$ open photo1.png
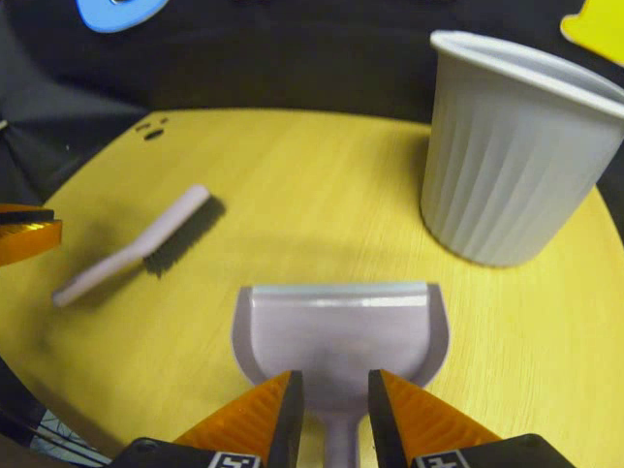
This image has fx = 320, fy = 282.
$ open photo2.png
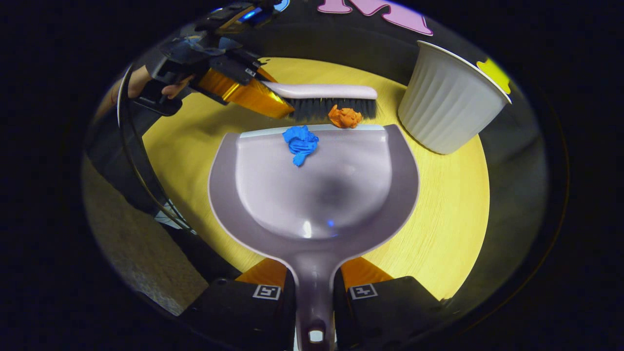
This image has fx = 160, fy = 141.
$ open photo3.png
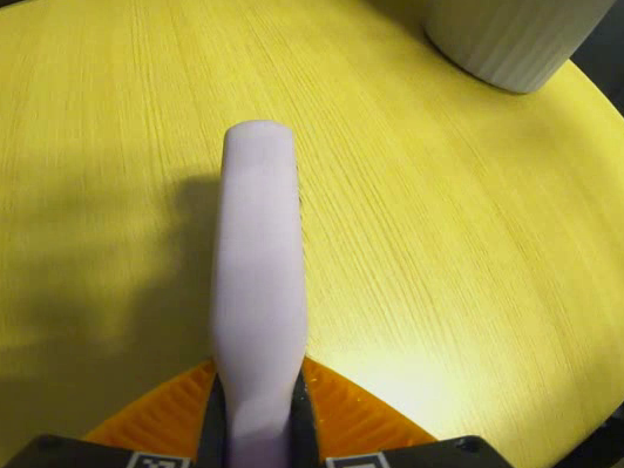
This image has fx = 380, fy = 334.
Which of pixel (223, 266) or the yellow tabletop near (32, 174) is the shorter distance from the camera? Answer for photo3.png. It's pixel (223, 266).
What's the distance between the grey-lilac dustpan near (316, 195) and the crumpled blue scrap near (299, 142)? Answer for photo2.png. 6.9cm
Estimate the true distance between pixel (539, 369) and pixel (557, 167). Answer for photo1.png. Estimated: 23.1cm.
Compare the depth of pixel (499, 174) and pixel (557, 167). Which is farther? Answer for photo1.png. The farther one is pixel (499, 174).
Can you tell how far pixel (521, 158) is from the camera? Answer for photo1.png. About 19.2cm from the camera.
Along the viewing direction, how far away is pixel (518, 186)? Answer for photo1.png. I'd say 21.4cm.
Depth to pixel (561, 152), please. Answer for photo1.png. I'd estimate 16.4cm.
